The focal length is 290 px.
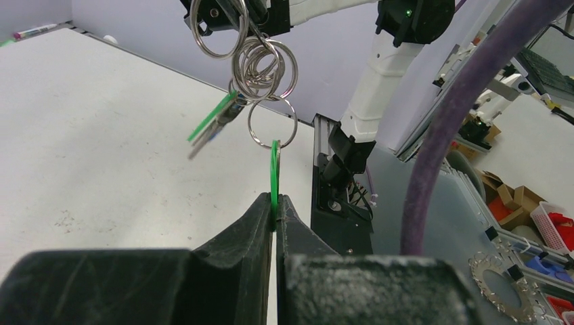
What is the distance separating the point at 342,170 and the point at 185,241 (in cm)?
34.0

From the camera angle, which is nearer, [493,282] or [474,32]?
[493,282]

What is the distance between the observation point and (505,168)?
2.399m

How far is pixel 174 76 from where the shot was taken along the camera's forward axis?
0.766 meters

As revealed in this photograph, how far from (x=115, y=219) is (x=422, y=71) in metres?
0.784

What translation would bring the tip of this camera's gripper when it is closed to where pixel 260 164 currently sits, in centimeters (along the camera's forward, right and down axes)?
(48.0, -4.7, -2.1)

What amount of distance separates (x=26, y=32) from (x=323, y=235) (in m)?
0.810

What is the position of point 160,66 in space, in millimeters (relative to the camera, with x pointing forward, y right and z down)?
(776, -334, -265)

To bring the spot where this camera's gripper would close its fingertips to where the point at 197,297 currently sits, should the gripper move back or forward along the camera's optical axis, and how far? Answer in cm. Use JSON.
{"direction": "back", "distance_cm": 10.8}

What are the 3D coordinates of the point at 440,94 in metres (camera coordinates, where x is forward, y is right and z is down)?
(0.798, 0.425, -0.197)

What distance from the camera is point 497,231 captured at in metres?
0.759

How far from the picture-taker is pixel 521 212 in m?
1.829

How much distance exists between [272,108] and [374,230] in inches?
18.56

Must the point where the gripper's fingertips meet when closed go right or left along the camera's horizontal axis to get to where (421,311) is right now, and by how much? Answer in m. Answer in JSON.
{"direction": "right", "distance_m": 0.019}

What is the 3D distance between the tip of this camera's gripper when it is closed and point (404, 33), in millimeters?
375

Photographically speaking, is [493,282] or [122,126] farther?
[493,282]

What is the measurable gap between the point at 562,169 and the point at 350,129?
7.999 ft

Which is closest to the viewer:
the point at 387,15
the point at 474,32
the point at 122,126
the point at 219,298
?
the point at 219,298

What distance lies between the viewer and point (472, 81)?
2.56 inches

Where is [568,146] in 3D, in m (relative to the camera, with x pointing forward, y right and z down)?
(2.126, 2.077, -0.143)

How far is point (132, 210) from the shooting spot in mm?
433

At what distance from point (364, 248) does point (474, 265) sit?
29.0 cm

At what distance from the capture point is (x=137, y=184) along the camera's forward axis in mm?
471

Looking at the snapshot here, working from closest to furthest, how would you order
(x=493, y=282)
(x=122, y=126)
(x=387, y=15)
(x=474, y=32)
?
(x=387, y=15) → (x=122, y=126) → (x=493, y=282) → (x=474, y=32)

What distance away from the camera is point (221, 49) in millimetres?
806

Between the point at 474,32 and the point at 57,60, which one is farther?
the point at 474,32

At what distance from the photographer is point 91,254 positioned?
3.4 cm
